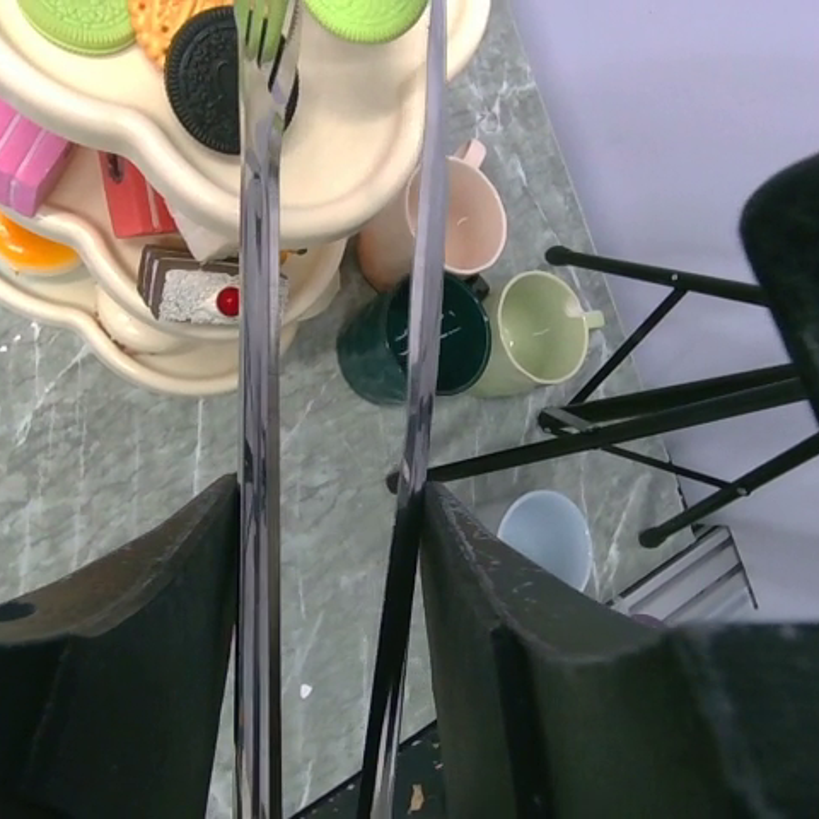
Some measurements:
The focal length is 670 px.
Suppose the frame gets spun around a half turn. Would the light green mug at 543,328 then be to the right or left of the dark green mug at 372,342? Left.
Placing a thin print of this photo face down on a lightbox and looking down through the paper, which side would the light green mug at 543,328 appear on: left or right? Left.
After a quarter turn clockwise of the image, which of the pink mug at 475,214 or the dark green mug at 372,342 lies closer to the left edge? The dark green mug.
